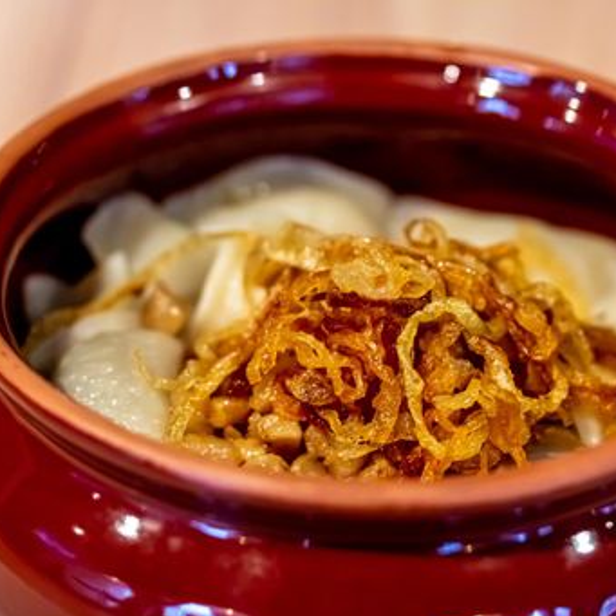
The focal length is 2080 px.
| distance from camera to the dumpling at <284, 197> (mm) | 342 |
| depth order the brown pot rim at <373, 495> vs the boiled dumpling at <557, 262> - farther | boiled dumpling |
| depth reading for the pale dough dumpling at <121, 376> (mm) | 299 |
